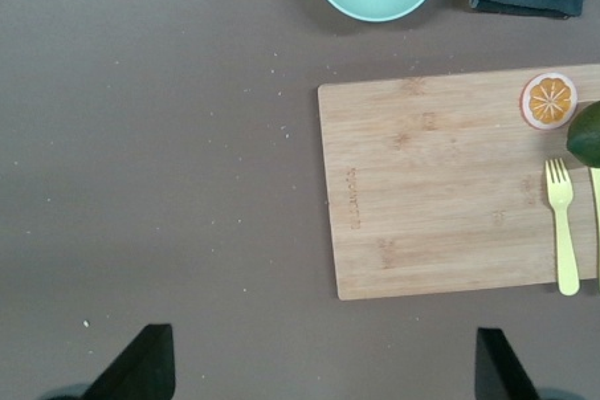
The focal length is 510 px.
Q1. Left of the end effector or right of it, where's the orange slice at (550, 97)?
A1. right

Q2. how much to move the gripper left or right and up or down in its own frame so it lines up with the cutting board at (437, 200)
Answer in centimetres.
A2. 9.4 cm to the right; 3.5 cm down

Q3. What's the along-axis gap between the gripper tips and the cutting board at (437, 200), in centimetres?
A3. about 38.1 cm

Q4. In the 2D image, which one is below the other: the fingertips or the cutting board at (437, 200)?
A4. the fingertips

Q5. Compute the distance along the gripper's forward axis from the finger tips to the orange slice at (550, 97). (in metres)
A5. about 0.366 m

